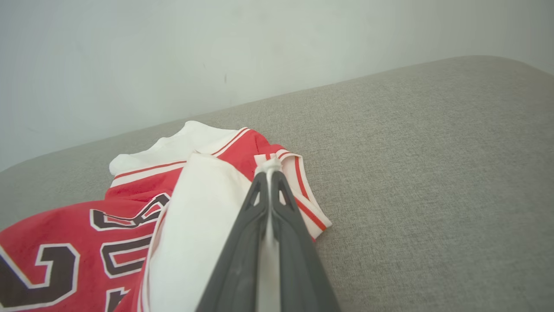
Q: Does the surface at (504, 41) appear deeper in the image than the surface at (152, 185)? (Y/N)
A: Y
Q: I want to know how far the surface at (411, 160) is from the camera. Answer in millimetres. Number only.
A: 176
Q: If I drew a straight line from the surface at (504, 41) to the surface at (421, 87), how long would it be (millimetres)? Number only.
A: 351
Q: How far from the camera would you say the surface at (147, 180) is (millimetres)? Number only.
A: 209
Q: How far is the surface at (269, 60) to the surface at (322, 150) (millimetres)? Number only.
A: 314
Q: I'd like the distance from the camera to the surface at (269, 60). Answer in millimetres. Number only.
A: 435
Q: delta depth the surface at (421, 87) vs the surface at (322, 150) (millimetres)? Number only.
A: 47
